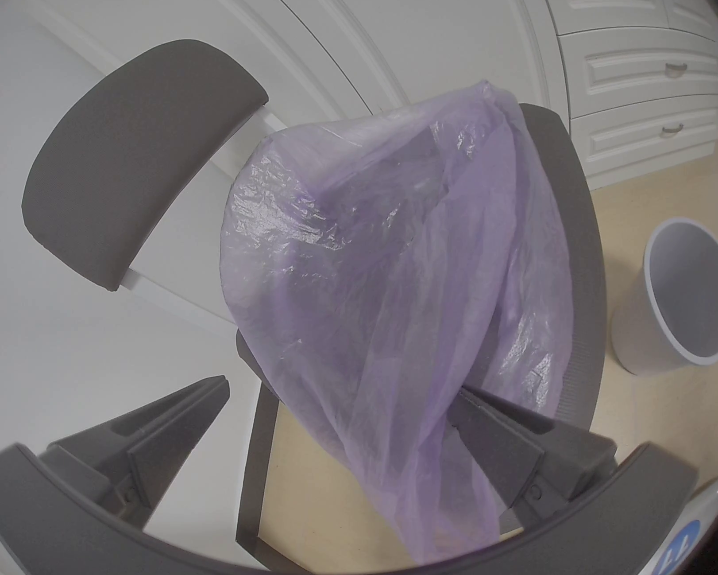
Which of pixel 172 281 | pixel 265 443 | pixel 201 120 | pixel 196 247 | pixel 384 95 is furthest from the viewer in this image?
pixel 265 443

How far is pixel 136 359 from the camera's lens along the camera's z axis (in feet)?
1.180

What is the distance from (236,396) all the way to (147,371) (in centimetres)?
29.9

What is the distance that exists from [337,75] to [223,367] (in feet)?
2.605

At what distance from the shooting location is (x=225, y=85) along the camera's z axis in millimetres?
230

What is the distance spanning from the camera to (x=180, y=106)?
19.3cm

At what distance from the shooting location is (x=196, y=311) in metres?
0.269

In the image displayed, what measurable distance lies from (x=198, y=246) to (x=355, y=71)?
0.620 m

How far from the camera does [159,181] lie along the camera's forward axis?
0.197 meters

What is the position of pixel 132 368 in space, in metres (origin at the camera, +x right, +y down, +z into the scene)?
(-0.485, 0.191, 0.344)

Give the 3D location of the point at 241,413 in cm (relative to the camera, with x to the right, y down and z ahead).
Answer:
(-35.7, 40.7, 62.2)

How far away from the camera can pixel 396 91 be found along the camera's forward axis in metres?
0.336

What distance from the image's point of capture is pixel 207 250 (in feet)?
2.022

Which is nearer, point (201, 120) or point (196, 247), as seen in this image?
point (201, 120)

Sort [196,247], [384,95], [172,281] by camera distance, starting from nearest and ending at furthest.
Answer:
[384,95], [172,281], [196,247]

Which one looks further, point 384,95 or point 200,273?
point 200,273

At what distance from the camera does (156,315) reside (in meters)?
0.437

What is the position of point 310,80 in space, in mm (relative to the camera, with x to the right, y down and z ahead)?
(-79, -379, 318)

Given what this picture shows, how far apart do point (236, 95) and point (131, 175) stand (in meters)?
0.201

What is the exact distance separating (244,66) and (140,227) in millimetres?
357

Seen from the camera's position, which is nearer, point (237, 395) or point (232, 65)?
point (232, 65)

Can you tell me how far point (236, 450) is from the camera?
562 mm

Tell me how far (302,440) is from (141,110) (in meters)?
0.864
